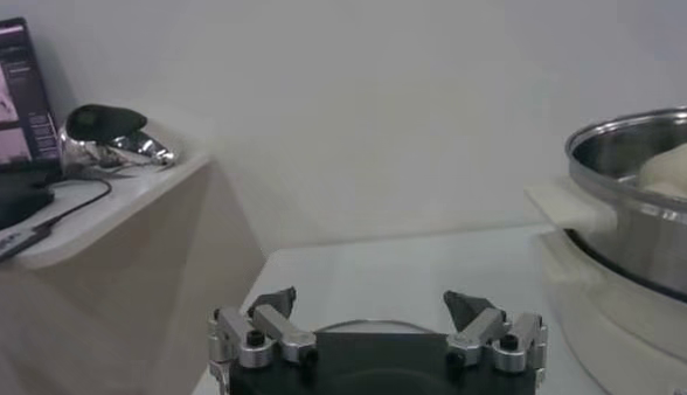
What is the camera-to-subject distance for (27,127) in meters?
0.69

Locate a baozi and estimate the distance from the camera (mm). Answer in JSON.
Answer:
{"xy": [685, 171], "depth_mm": 352}

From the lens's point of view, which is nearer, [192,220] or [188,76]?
[188,76]

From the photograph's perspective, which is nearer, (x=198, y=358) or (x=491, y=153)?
(x=491, y=153)

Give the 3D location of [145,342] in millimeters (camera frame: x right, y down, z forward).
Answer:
(-463, 340, 906)

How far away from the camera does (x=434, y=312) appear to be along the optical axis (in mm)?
501

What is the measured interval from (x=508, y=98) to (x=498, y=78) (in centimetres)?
3.5

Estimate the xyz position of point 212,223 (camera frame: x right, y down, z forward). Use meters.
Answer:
(-0.253, 0.051, 0.751)

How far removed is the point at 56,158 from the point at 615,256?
83.7cm

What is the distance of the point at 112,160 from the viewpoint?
2.069 ft

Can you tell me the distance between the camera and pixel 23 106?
0.67m

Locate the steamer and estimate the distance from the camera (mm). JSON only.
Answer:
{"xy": [646, 227], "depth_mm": 260}

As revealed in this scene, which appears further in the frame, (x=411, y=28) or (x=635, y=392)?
(x=411, y=28)

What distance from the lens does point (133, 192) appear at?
53.6cm

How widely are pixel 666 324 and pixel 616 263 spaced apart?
0.169ft

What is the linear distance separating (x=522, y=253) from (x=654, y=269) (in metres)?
0.32

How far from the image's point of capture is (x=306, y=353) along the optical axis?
146 mm

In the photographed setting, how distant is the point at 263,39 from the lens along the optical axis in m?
0.60

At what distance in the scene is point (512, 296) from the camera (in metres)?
0.50
